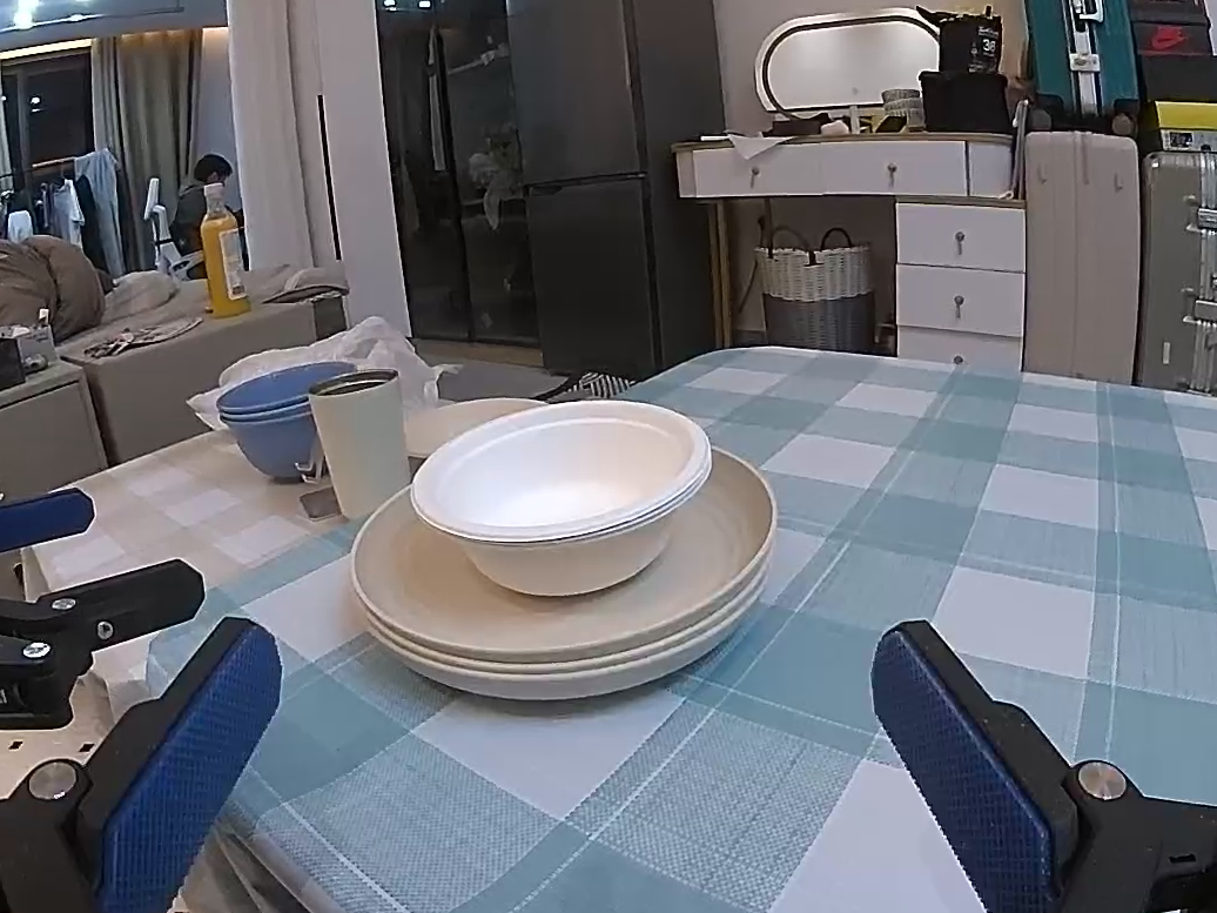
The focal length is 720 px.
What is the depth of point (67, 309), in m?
1.733
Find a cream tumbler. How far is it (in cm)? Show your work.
Position in the image: (356, 413)
Edges: (324, 456), (405, 435)
Apparent span = sqrt((405 - 324)^2 + (456 - 435)^2) = 84 px
True span ≈ 8.1 cm
Distance from the camera = focal length * true span / apparent span = 720 * 8.1 / 84 = 69.4 cm
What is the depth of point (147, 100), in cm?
409.9
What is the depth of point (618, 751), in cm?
25.6
